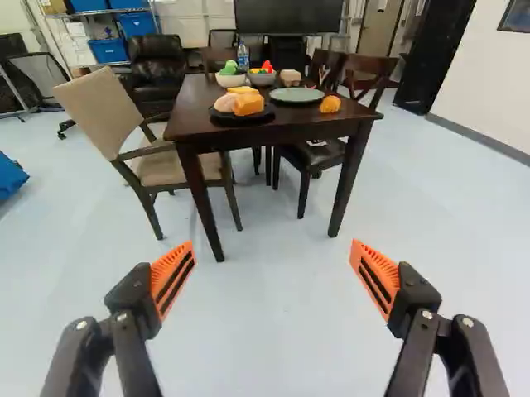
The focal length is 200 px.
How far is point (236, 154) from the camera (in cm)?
205.2
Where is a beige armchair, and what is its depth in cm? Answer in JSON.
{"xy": [94, 98], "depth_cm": 80.6}
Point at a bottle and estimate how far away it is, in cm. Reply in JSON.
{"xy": [240, 57], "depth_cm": 112.3}
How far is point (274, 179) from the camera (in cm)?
154.0
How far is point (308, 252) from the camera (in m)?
1.14
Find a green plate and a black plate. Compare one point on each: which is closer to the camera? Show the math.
Green plate: at (293, 94), depth ≈ 95.3 cm
Black plate: at (221, 119), depth ≈ 69.1 cm
Compare the depths: 69.1 < 95.3
Closer: black plate
